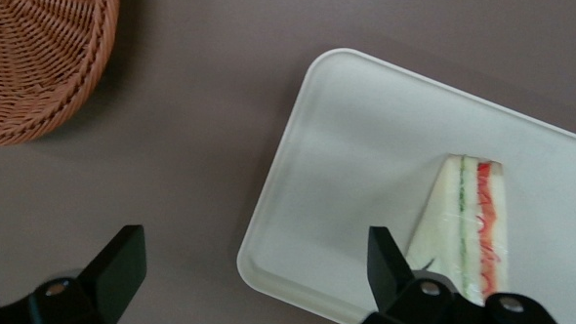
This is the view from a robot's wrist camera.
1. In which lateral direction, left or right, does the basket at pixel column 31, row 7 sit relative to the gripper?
left
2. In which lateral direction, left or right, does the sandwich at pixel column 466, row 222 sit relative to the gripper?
right
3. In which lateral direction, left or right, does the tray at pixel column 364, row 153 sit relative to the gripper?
right
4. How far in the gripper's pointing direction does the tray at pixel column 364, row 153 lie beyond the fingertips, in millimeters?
about 189 mm
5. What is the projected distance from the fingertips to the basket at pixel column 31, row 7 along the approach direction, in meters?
about 0.210 m
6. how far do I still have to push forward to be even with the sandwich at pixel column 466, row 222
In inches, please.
about 5.2 in
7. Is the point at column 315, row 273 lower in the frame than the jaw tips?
yes
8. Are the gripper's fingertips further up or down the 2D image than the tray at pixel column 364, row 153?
down
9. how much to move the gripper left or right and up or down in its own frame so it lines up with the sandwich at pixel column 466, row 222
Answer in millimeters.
158 mm right, 62 mm down
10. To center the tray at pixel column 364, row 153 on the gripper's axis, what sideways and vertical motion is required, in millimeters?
85 mm right, 21 mm down
